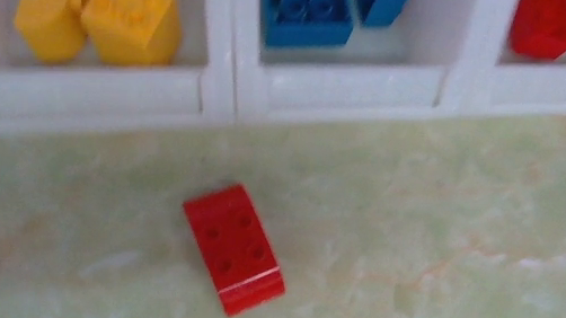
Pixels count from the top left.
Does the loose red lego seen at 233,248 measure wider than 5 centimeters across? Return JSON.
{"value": false}

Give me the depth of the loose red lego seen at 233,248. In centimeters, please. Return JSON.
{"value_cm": 21.2}

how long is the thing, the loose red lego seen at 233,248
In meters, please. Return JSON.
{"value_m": 0.062}

